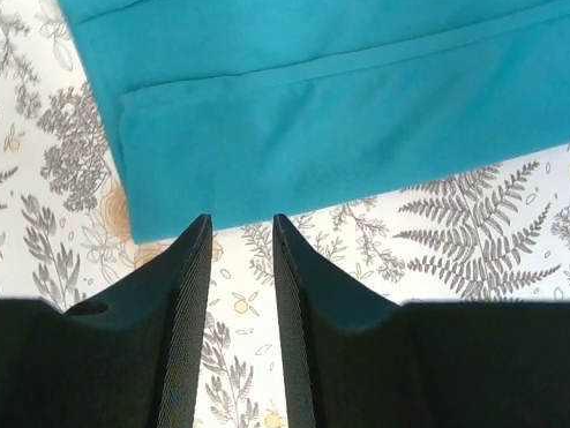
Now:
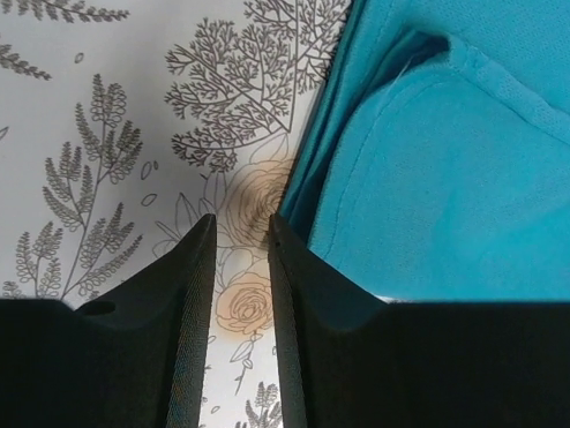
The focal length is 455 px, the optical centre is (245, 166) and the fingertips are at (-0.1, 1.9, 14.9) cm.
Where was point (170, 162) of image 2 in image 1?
[69, 215]
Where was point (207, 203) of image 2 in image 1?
[97, 225]
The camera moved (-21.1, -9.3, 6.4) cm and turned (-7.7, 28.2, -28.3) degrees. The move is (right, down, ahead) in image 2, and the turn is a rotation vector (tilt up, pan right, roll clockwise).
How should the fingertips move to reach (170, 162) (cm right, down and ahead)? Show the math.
Match in image 1: (69, 215)
Lens distortion: small
With the camera's turn undone = (69, 215) rotated by (7.7, -28.2, 28.3) degrees = (-263, -38)
Parallax in x = -263 - 170 = -433 px
Pixels from centre = -263 - 245 = -508 px
Depth = (focal length × move right - pixels from centre × move ahead) / parallax = (455 × (-21.1) - (-508) × 6.4) / (-433) = (-9600.5 - (-3251.2)) / (-433) = -6349.3 / (-433) = 14.7 cm
Right of the camera = (x - centre x) × depth / focal length = (170 - 245) × 14.7 / 455 = -2.4 cm
Down from the camera = (y - centre y) × depth / focal length = (162 - 166) × 14.7 / 455 = -0.1 cm
Offset = (right, down, depth) - fingertips = (-2.4, -0.1, 14.7) - (-0.1, 1.9, 14.9) = (-2.3, -2.0, -0.2) cm
Is that point where the fingertips would close? maybe
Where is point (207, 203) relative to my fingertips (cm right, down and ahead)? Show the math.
Match in image 1: (97, 225)
Lens distortion: small
With the camera's turn undone = (97, 225) rotated by (7.7, -28.2, 28.3) degrees = (-219, -1)
Parallax in x = -219 - 207 = -426 px
Pixels from centre = -219 - 245 = -464 px
Depth = (focal length × move right - pixels from centre × move ahead) / parallax = (455 × (-21.1) - (-464) × 6.4) / (-426) = (-9600.5 - (-2969.6)) / (-426) = -6630.9 / (-426) = 15.6 cm
Right of the camera = (x - centre x) × depth / focal length = (207 - 245) × 15.6 / 455 = -1.3 cm
Down from the camera = (y - centre y) × depth / focal length = (203 - 166) × 15.6 / 455 = 1.3 cm
Offset = (right, down, depth) - fingertips = (-1.3, 1.3, 15.6) - (-0.1, 1.9, 14.9) = (-1.2, -0.6, 0.7) cm
Is that point where the fingertips would close? maybe
